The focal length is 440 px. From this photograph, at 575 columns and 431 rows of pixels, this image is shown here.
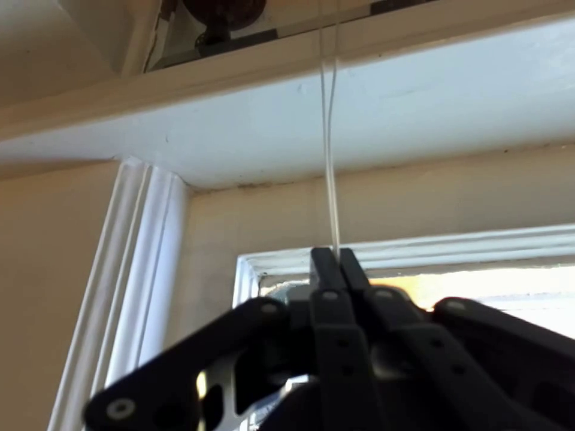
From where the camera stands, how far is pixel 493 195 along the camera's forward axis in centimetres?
24.1

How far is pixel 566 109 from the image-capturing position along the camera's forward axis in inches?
8.64

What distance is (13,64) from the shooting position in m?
0.288

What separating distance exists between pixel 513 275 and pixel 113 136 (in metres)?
0.234

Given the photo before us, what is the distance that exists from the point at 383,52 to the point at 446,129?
0.195ft

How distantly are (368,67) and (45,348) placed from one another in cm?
20.9

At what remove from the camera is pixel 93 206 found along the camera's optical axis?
251 millimetres

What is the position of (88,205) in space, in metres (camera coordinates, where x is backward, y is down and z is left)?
(-0.253, -0.006, 0.118)

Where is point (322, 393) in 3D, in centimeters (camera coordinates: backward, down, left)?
(-8.1, 3.3, -0.6)

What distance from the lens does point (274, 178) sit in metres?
0.275

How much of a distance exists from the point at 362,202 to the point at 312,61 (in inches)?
3.50

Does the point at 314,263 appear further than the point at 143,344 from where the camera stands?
No

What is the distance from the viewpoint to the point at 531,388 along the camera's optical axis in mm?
106

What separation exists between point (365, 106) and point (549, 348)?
0.472ft

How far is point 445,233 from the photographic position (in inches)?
9.41

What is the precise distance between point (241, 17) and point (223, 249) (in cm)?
31.0

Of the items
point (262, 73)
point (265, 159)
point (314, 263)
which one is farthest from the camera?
point (265, 159)

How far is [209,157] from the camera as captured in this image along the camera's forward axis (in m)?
0.259

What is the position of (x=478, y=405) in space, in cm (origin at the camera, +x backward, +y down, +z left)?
(-7.9, 3.3, -3.3)

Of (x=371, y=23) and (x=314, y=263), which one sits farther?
(x=371, y=23)

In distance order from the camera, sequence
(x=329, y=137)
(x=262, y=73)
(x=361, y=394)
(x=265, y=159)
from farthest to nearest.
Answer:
(x=265, y=159) > (x=329, y=137) > (x=262, y=73) > (x=361, y=394)

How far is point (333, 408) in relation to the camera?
0.250 feet

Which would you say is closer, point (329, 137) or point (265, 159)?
point (329, 137)
